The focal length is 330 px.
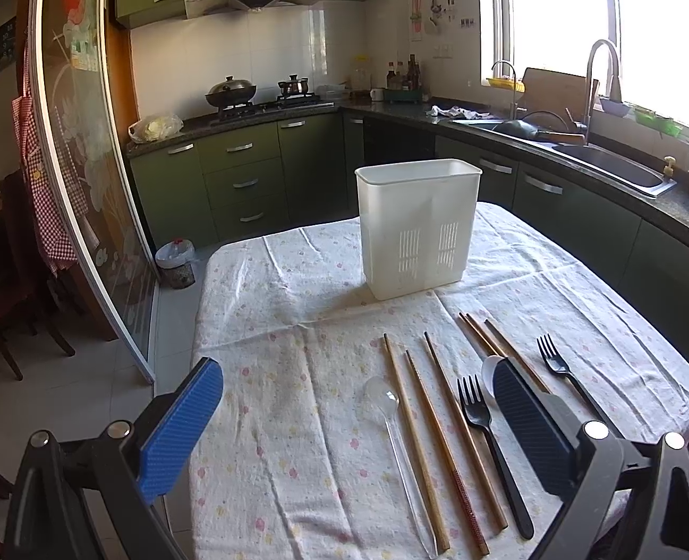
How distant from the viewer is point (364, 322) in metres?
0.389

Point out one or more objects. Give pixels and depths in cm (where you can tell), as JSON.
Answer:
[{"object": "sliding glass door", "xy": [79, 178]}, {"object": "sink", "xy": [610, 172]}, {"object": "clear spoon", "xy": [398, 449]}, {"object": "table", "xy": [275, 305], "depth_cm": 42.6}, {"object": "white slotted utensil holder", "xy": [417, 227], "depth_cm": 36.6}]

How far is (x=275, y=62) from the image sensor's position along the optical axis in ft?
6.328

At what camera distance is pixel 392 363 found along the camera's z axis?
33.2 cm

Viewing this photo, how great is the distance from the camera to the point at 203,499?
0.215 m

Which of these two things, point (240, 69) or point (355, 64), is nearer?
point (240, 69)

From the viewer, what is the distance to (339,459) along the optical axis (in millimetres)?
251

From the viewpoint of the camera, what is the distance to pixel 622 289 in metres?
0.593

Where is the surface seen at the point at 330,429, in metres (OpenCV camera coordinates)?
(-0.013, 0.135, 0.276)

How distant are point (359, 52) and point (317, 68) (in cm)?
37.5

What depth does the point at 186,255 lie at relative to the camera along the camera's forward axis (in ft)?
5.466

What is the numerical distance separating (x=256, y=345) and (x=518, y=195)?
2.789 feet

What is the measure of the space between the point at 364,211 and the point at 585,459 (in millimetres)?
337

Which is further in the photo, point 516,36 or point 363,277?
point 516,36

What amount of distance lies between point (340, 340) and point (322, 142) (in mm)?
1748

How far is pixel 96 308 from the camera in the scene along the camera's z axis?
124.6 cm

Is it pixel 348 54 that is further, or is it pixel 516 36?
pixel 348 54

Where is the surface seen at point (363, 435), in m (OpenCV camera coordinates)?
(0.016, 0.139, 0.270)
